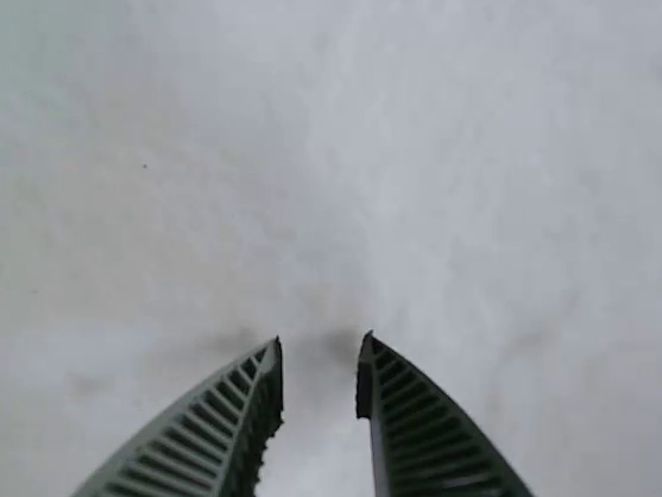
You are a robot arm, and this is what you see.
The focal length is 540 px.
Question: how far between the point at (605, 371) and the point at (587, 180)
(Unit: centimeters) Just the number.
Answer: 4.6

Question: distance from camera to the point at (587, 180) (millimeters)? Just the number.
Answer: 127

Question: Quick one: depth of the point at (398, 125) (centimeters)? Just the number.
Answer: 12.4

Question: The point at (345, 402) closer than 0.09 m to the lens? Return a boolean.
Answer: false

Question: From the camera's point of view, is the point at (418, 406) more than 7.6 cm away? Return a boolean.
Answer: true

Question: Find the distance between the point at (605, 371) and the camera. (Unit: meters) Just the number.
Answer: 0.132

